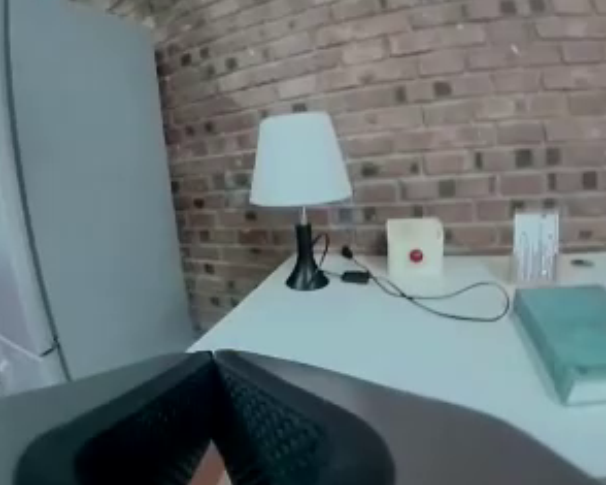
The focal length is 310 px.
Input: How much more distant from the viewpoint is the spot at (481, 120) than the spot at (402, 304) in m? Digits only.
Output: 0.099
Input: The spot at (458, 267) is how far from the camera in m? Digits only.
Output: 0.713
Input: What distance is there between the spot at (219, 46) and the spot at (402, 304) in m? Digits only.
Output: 0.811
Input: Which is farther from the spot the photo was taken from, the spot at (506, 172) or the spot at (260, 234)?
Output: spot at (260, 234)
